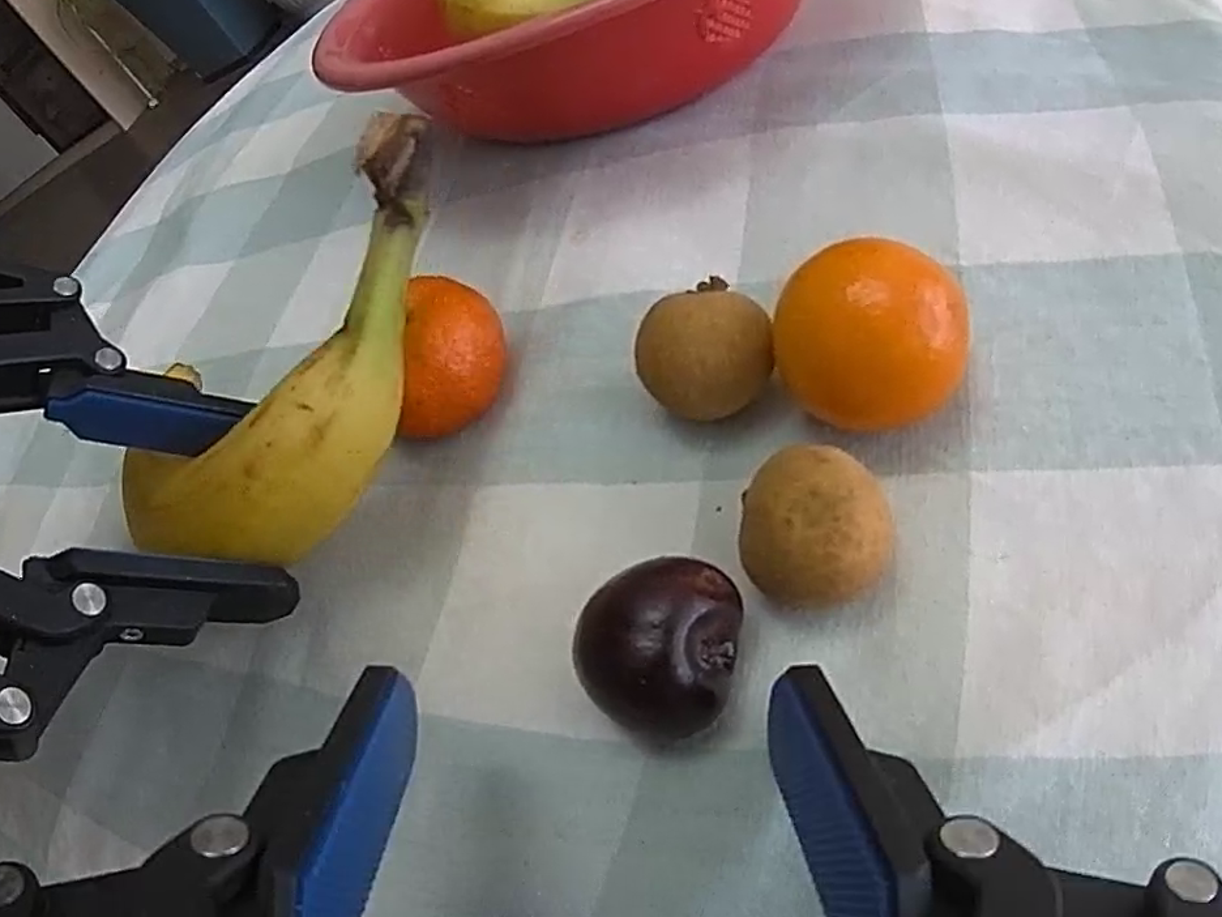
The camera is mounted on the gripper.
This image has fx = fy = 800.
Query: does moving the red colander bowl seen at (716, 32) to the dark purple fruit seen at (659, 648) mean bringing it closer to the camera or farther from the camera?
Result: Closer.
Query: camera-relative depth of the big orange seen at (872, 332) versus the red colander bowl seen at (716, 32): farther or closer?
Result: Closer.
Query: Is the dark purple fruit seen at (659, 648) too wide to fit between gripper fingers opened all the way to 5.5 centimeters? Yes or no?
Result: No.
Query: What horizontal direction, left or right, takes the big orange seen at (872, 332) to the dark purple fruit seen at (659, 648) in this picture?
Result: Left.
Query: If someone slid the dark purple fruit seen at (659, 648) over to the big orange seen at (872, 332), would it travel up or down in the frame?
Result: Up.
